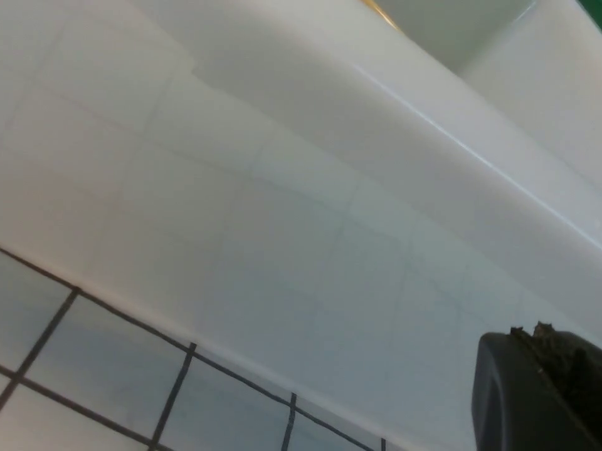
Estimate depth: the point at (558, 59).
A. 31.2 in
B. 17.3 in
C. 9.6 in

B.

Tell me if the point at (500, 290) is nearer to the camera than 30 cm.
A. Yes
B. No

A.

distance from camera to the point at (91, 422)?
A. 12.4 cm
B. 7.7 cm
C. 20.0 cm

C.

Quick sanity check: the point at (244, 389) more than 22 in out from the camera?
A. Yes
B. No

B.

